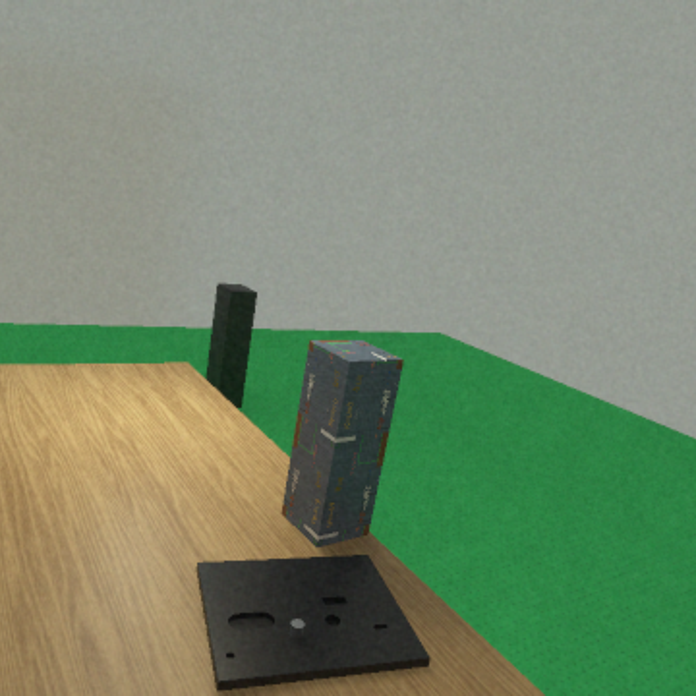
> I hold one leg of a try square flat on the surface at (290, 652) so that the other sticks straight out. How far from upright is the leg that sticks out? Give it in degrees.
0°
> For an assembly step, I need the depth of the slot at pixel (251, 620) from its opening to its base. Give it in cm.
0.6 cm
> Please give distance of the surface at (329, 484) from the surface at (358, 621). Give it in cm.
15.6 cm
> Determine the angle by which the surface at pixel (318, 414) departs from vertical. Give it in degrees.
0°
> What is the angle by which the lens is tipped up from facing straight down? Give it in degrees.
76°
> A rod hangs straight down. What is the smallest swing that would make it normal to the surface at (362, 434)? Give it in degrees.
90°
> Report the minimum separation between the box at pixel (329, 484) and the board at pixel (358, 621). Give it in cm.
3.0 cm
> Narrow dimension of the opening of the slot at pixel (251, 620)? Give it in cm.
2.2 cm
